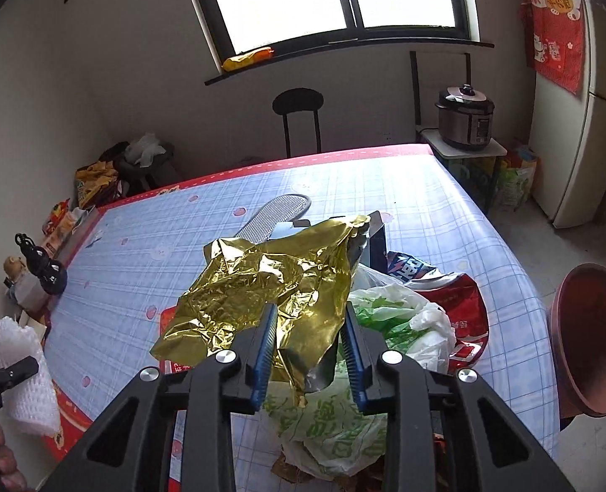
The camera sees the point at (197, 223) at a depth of 51.3 cm.
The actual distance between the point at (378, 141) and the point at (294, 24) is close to 82.7 cm.
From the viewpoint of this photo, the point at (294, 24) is 97.2 cm away.
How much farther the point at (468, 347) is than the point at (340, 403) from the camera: 4.8 cm.
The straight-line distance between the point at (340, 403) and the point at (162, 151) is 140.2 cm.
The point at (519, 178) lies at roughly 103.1 cm from the camera.
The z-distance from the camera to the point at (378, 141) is 134.9 cm.
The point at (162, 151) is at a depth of 115.0 cm.
